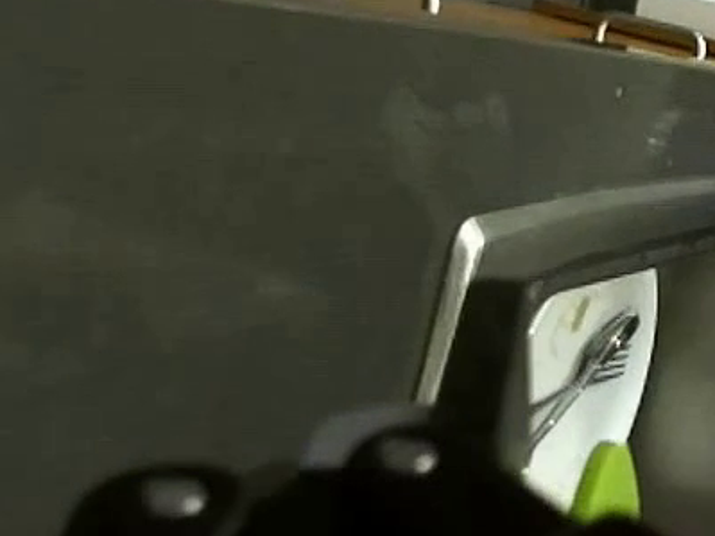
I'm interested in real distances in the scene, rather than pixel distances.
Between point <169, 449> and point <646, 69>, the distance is two hundred forty-one millimetres.
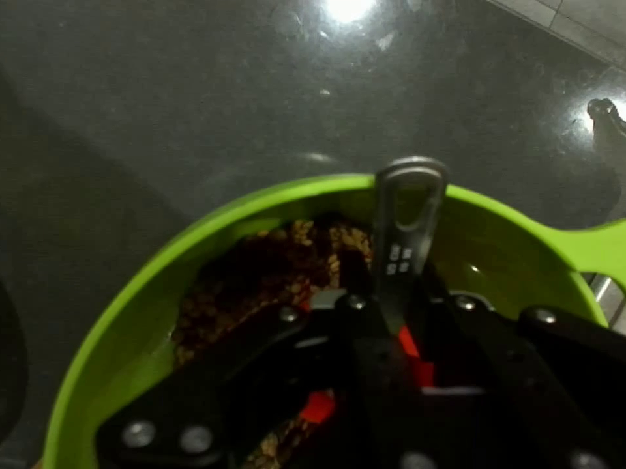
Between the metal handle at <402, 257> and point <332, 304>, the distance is twenty-eight millimetres.
